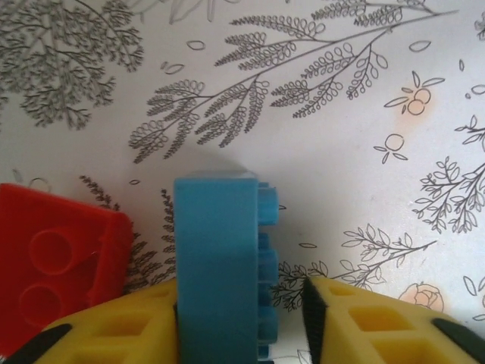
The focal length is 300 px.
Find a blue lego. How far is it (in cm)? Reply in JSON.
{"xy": [226, 259], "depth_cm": 6.8}
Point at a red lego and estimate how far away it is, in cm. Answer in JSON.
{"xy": [64, 248], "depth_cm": 8.1}
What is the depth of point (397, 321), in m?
0.066
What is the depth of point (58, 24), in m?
0.095
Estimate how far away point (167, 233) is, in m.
0.101
